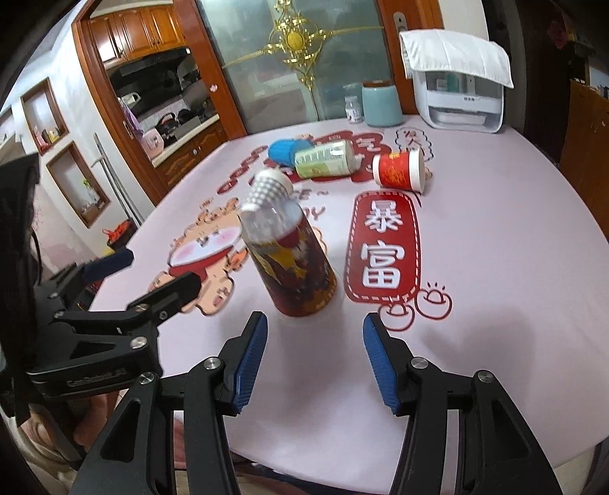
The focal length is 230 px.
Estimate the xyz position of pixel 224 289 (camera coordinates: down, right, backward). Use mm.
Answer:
(39, -129, -314)

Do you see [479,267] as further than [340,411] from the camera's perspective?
Yes

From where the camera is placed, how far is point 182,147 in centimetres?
140.2

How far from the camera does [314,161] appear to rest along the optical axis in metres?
0.404

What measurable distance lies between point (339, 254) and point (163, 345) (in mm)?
287

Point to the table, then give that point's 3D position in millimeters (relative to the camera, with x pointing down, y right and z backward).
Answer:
[495, 266], at (7, 225, -229)

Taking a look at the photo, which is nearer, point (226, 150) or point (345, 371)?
point (345, 371)

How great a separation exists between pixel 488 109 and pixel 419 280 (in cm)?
56.8

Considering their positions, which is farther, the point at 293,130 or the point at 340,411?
the point at 293,130

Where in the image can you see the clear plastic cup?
[290, 262]

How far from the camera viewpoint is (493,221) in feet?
0.893

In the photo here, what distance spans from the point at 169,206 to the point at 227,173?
0.201 metres

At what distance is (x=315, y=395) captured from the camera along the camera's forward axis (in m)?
0.198

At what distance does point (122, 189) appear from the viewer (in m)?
1.167

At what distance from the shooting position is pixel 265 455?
164 mm

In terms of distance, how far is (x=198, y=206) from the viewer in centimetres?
51.1

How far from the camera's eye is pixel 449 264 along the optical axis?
0.823 ft

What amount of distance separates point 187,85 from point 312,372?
2764 millimetres

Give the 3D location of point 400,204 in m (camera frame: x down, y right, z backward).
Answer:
(-0.089, 0.132, -0.339)
